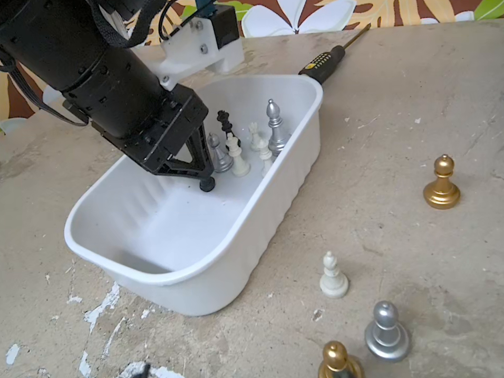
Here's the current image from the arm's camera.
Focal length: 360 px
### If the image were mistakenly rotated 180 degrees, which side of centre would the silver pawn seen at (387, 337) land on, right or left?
left

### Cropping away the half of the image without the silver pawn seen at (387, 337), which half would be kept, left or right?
right

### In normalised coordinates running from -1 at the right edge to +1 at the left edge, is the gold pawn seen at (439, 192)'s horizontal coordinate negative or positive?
negative

